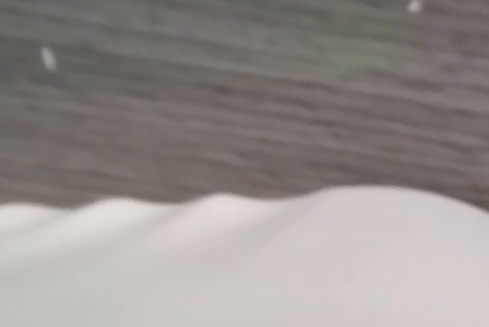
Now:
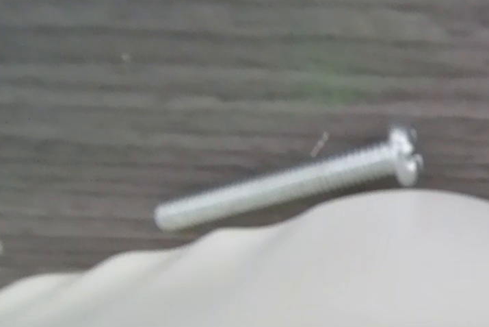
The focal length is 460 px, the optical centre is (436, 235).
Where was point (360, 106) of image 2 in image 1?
out of view
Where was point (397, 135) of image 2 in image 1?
moved
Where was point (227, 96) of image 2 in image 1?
out of view
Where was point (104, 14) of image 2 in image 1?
out of view
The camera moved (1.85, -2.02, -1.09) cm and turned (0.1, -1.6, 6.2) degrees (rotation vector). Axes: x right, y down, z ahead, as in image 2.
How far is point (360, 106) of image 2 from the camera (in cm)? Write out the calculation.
In image 1: out of view, so can't triangulate
Estimated depth ~ 7.2 cm
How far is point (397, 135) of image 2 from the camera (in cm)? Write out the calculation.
In image 1: it moved, so can't triangulate
Estimated depth ~ 7.3 cm
